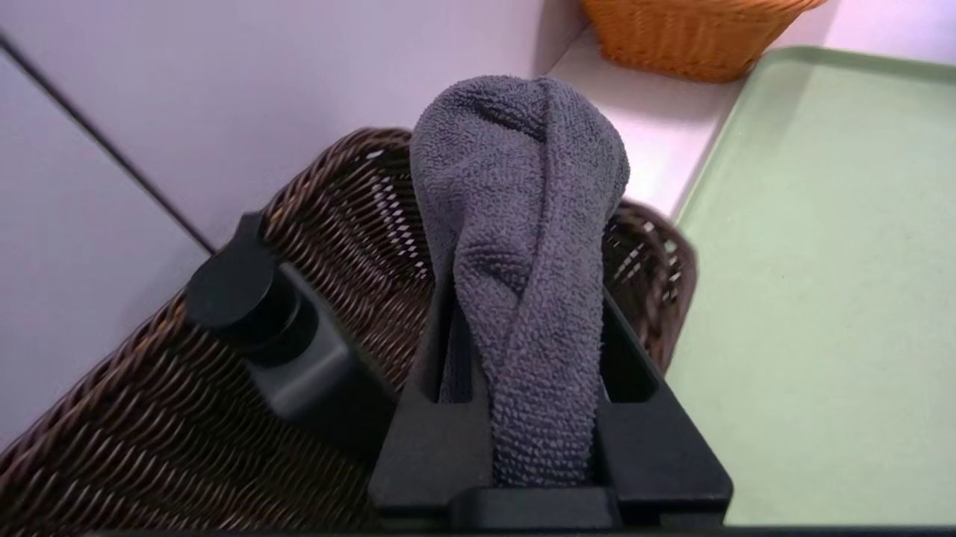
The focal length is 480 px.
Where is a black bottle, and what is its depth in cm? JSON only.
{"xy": [254, 303], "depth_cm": 15.3}
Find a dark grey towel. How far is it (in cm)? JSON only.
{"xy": [519, 159], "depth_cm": 11.0}
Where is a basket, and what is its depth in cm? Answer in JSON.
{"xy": [698, 39], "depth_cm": 36.9}
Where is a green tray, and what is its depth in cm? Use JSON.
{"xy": [811, 377], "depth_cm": 25.2}
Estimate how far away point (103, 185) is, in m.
0.181
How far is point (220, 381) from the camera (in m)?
0.233
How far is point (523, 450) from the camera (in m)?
0.078
